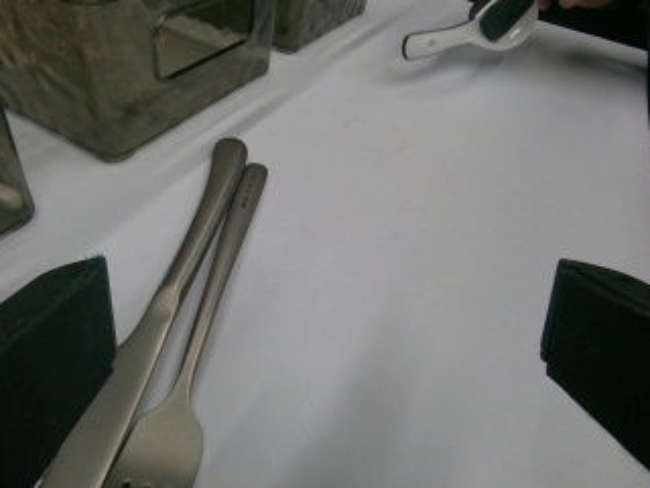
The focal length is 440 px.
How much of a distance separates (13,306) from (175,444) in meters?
0.081

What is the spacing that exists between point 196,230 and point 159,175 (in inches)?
1.96

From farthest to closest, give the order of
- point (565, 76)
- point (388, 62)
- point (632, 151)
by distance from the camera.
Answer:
point (565, 76), point (388, 62), point (632, 151)

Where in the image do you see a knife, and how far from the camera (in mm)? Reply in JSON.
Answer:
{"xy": [163, 295], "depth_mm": 162}

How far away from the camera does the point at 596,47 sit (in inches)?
18.53

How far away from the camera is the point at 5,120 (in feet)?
0.494

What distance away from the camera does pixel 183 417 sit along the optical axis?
135 millimetres

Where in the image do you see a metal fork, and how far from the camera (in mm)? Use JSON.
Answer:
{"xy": [204, 314], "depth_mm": 162}

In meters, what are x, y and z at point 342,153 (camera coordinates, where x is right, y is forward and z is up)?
(0.009, 0.259, 0.053)

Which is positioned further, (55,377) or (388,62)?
(388,62)

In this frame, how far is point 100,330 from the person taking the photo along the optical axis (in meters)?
0.075

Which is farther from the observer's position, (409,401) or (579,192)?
(579,192)

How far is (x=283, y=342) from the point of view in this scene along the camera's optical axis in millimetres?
163

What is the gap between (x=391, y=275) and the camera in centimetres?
19.7

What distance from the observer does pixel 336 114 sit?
28.9 centimetres

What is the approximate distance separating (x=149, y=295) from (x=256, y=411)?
6.2 cm

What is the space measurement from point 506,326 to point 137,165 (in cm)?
18.8

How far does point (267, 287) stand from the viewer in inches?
7.07

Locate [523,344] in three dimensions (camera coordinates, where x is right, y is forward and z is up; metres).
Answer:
(0.079, 0.184, -0.041)
